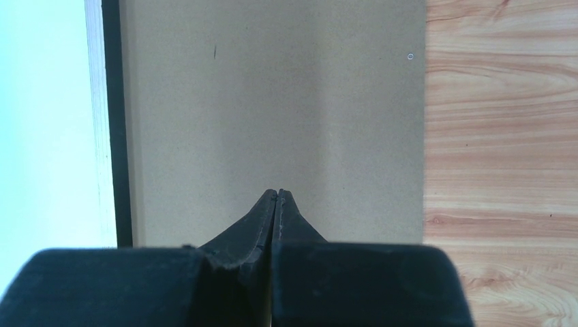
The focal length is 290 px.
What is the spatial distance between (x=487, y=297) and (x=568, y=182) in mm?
115

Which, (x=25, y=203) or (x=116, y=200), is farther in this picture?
(x=25, y=203)

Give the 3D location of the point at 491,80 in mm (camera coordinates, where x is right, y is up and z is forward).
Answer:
(160, 64, 226)

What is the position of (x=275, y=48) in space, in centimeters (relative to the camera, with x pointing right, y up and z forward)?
(-0.8, 9.3, 23.9)

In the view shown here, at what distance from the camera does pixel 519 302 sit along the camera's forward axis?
24.9cm

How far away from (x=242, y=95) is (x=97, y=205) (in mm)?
181

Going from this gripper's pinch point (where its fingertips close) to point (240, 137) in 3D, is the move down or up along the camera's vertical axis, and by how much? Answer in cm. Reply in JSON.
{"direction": "up", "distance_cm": 3.9}

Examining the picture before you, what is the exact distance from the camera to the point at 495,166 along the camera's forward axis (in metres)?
0.235

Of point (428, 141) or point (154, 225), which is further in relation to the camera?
point (154, 225)

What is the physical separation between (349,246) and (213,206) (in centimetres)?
24.5

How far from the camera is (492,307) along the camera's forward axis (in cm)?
25.2

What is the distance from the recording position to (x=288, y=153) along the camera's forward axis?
25.1 cm

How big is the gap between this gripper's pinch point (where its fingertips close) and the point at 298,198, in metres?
0.108

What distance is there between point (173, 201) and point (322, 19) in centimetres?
20.4

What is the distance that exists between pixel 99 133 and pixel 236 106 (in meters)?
0.118

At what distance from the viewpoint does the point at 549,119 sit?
22.5 centimetres

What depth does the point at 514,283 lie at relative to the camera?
0.247 meters

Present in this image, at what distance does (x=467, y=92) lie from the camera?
229 millimetres

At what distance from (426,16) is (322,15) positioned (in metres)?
0.080

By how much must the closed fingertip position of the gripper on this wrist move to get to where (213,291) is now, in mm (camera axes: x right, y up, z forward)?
(-6, -3, -103)

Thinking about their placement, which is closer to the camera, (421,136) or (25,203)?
(421,136)

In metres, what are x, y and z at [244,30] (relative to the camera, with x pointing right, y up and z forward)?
(-0.034, 0.108, 0.240)

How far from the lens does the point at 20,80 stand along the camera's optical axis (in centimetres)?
27.4

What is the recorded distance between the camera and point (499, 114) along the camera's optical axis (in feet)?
0.750

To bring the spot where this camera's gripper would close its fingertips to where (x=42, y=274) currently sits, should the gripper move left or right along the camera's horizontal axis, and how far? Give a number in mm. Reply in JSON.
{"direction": "left", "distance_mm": 21}
